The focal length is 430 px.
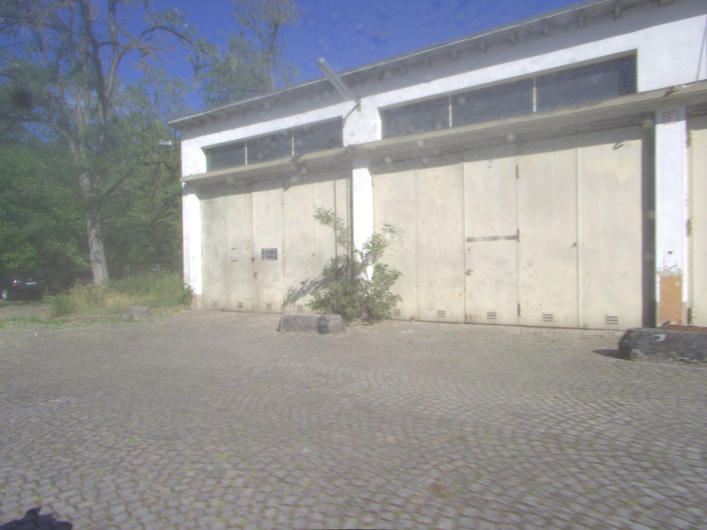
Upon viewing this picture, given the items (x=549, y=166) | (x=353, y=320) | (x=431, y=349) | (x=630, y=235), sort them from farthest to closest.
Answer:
(x=353, y=320) → (x=549, y=166) → (x=630, y=235) → (x=431, y=349)

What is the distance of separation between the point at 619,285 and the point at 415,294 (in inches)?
155

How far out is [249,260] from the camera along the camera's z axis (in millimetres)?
12341

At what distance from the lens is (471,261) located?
917 cm

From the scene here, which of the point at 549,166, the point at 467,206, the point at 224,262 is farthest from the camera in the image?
the point at 224,262

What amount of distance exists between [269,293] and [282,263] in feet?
3.05

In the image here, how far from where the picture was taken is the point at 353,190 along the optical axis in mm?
10472

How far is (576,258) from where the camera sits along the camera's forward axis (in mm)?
8197

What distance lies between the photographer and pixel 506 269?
28.9 feet

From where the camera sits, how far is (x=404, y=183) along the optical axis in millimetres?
9963

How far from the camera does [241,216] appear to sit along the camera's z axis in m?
12.5

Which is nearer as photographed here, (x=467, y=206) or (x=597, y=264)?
(x=597, y=264)

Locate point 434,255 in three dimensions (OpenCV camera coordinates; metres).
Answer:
(1.78, -0.19, 9.55)

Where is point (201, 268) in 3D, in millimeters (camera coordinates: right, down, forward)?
(-4713, 95, 13385)

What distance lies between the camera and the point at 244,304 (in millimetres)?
12440

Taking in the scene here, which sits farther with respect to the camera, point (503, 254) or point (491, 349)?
point (503, 254)

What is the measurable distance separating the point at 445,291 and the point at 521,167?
2858 mm

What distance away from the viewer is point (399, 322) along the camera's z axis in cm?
992

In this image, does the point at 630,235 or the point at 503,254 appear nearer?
the point at 630,235

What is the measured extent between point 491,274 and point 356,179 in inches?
149

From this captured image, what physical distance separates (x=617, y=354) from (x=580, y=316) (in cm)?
208

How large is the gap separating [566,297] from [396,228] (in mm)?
3791

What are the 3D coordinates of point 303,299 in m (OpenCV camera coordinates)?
(-1.31, 0.88, 11.38)
